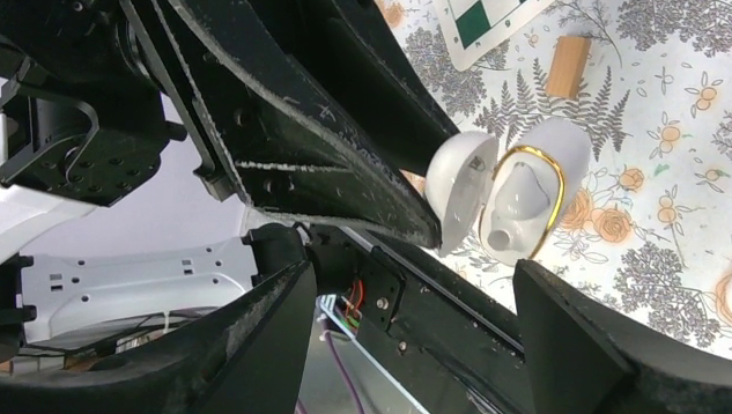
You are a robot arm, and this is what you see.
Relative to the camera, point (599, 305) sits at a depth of 10 centimeters.
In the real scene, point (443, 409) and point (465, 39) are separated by 39 centimeters, point to point.
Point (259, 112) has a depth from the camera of 18 centimeters.
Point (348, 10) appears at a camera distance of 17 centimeters.
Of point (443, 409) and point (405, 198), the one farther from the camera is point (443, 409).
